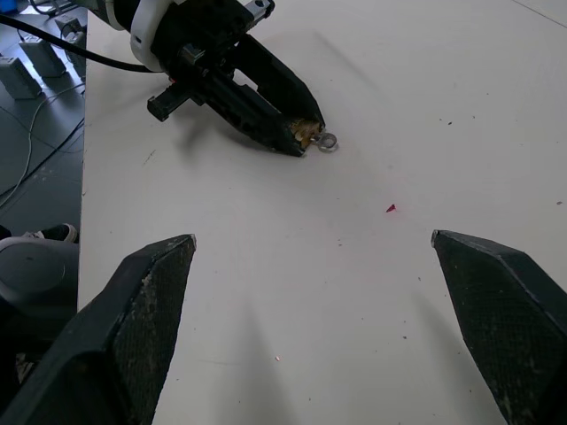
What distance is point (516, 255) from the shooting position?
7.2 centimetres

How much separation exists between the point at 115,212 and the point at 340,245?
0.12 meters

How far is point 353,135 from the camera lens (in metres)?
0.21

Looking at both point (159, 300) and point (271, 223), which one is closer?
point (159, 300)

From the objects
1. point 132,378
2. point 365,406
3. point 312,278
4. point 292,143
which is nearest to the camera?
point 132,378

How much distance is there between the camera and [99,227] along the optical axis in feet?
0.62

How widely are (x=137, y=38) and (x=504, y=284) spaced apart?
198 millimetres

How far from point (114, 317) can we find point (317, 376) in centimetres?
9.5

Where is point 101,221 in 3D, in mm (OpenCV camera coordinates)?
(-97, 5, 190)

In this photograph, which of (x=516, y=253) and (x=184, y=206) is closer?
(x=516, y=253)

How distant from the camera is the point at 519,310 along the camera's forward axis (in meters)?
0.07

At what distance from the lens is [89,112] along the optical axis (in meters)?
0.25

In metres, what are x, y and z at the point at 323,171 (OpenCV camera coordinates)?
(0.025, -0.023, 0.196)

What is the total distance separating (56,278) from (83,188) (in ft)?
0.52

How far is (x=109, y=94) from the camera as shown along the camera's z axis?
0.847 feet

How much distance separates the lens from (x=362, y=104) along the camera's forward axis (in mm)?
231

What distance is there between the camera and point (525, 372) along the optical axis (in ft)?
0.21

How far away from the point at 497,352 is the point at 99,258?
0.17m

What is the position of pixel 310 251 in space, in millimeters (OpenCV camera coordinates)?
(15, 19, 166)

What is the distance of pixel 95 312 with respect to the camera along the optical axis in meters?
0.06

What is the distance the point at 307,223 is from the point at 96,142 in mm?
153

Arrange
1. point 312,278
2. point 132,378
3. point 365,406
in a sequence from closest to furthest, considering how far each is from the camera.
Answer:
point 132,378 → point 365,406 → point 312,278

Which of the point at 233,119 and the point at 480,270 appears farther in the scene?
the point at 233,119
